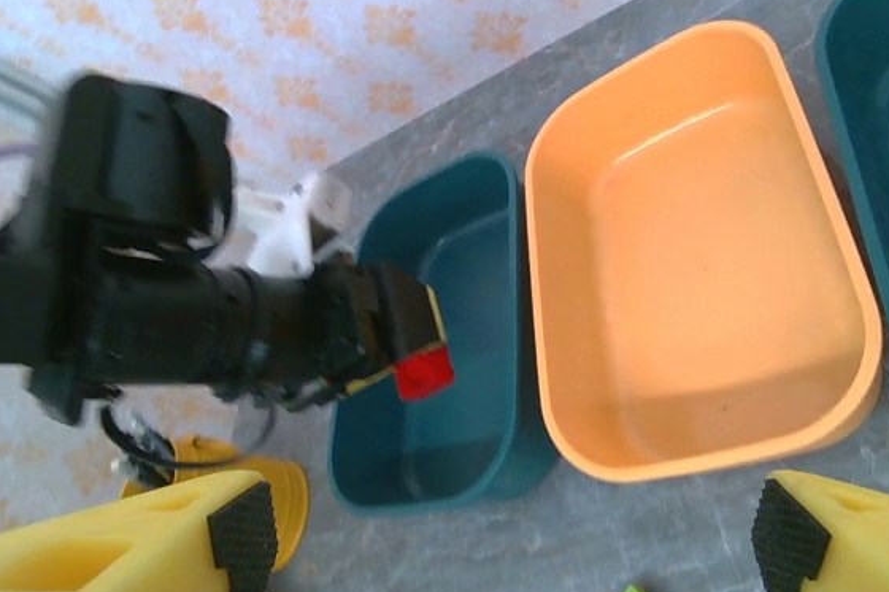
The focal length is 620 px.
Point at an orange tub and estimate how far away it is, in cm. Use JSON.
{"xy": [707, 311], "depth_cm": 35.5}
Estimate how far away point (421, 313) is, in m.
0.36
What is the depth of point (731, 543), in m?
0.30
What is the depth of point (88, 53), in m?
0.60
